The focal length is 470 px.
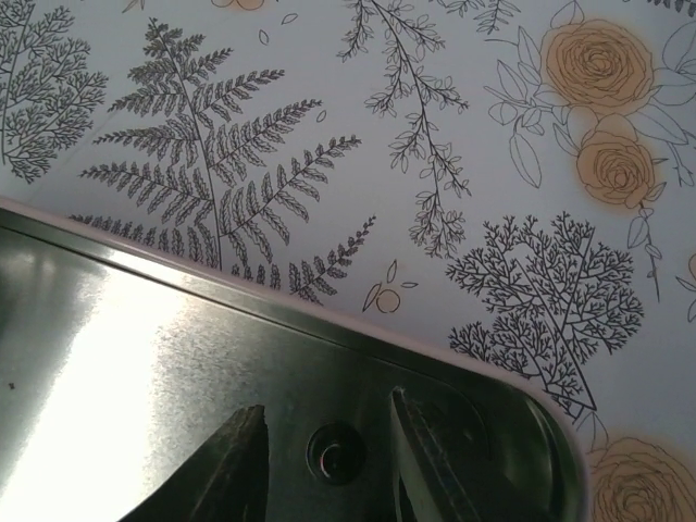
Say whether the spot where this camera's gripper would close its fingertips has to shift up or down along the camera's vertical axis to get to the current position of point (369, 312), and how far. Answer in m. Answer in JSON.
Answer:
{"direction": "up", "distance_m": 0.019}

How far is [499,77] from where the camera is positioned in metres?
0.168

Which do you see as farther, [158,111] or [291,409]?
[158,111]

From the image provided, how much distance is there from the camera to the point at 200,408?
131 millimetres

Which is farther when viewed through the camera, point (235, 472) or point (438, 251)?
point (438, 251)

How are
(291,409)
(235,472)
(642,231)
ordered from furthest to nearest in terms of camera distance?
1. (642,231)
2. (291,409)
3. (235,472)

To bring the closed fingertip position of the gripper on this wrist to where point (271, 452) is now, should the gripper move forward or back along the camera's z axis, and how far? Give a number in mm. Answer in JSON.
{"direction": "forward", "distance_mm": 34}

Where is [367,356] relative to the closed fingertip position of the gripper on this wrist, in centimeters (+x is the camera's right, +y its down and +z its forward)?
(0.7, -0.7, 4.0)

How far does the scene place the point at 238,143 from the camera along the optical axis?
0.157 m

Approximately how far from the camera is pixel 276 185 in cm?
15.4

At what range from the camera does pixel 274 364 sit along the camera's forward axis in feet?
0.442

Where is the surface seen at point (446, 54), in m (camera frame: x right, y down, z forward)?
(0.035, -0.074, 0.170)

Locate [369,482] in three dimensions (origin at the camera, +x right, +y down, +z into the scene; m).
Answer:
(0.006, 0.061, 0.127)

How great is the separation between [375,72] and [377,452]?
0.126 meters

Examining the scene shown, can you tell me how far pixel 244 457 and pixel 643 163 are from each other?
0.159 meters

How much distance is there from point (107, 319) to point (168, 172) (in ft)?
0.169

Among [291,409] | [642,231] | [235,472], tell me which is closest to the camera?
[235,472]

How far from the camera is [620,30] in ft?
0.576

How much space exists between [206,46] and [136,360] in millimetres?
113

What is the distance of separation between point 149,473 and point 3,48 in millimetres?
158

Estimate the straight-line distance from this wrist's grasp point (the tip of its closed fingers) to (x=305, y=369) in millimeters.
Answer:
41

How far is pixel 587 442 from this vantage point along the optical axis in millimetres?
137

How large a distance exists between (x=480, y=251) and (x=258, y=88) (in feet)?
0.310

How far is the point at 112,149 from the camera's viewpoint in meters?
0.155

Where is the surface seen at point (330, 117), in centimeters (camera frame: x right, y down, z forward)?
(-0.6, -4.9, 16.1)

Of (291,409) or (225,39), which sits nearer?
(291,409)

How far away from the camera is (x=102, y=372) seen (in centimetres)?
13.2
